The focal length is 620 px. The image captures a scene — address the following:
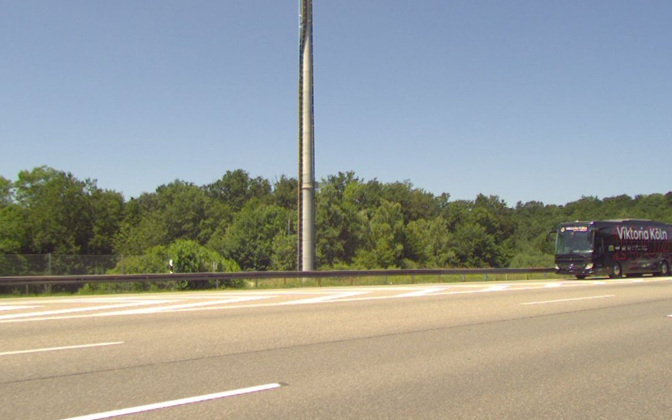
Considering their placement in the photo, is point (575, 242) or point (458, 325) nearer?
point (458, 325)

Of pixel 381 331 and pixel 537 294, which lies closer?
pixel 381 331

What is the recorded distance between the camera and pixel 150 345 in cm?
900

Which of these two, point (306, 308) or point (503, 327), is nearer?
point (503, 327)

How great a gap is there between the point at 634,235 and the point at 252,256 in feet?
121

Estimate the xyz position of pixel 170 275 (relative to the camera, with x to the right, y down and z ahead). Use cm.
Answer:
(-710, 273, 2596)

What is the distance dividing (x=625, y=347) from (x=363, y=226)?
2602 inches

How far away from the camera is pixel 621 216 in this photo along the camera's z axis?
41.0 m

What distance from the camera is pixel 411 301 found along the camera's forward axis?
56.9 feet

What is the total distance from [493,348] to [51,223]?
78.6 m

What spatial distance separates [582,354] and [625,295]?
13.6 metres

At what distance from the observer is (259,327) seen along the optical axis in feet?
36.8

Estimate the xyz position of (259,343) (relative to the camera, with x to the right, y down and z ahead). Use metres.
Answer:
(-1.18, 1.96, 9.27)

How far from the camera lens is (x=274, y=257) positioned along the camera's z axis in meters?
63.6

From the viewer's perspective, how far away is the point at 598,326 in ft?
40.2

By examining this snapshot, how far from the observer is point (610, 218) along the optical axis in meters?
41.6

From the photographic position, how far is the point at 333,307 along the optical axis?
15261 mm

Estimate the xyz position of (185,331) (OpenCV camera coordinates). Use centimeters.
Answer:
(-263, 203, 1047)

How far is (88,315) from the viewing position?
1264cm

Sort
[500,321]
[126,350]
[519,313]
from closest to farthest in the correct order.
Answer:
1. [126,350]
2. [500,321]
3. [519,313]

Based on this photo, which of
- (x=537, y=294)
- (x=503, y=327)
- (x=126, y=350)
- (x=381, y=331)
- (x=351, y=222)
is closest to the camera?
(x=126, y=350)

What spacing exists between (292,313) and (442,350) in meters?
5.49

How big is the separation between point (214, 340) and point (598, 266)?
3228 cm
